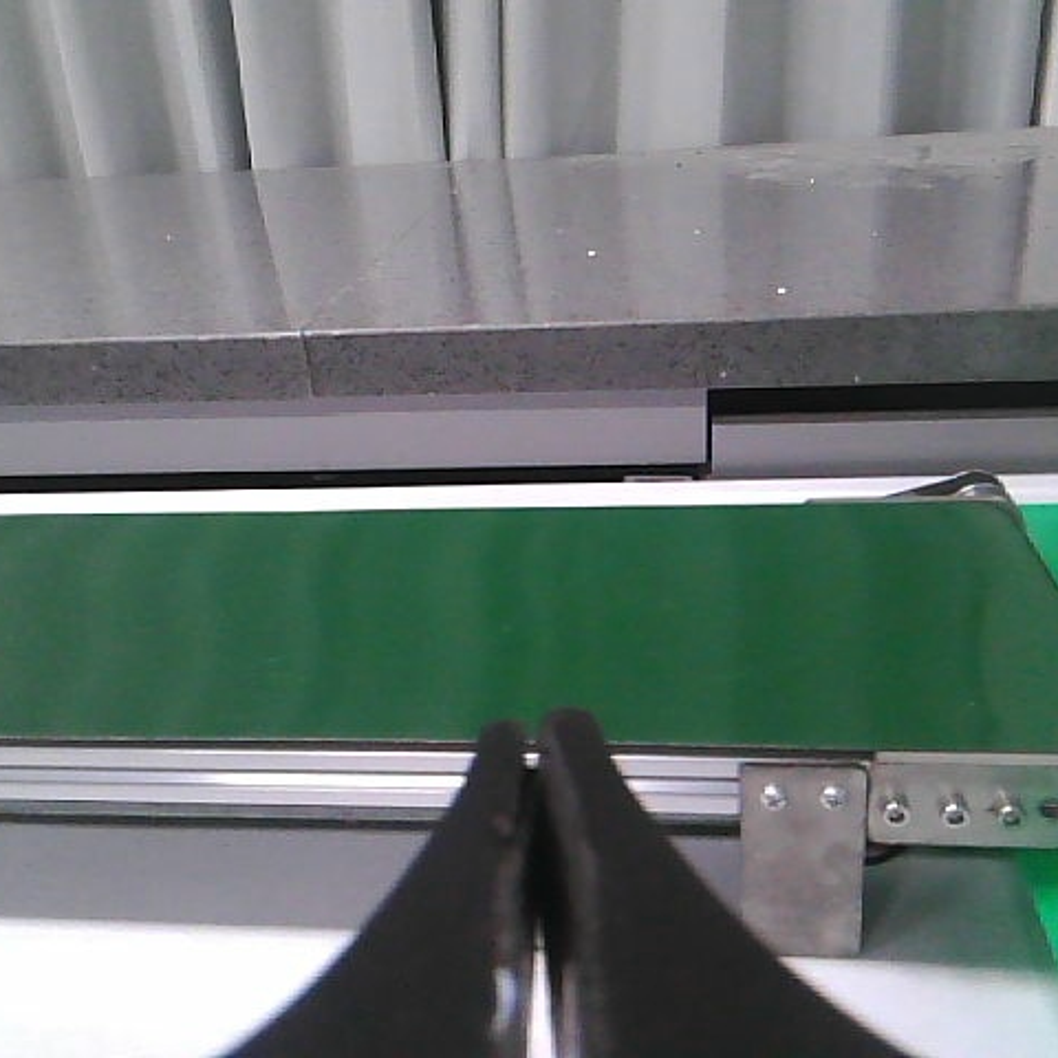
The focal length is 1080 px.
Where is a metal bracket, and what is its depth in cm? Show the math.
Pixel: (801, 810)
Edge pixels: (743, 859), (862, 859)
Size in pixels = 862 - 743 = 119 px
Physical size ≈ 3.1 cm
Depth = focal length × physical size / size in pixels = 1080 × 3.1 / 119 = 28.1 cm
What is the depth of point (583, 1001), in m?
0.070
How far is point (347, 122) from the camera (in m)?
1.155
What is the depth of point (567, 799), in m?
0.094
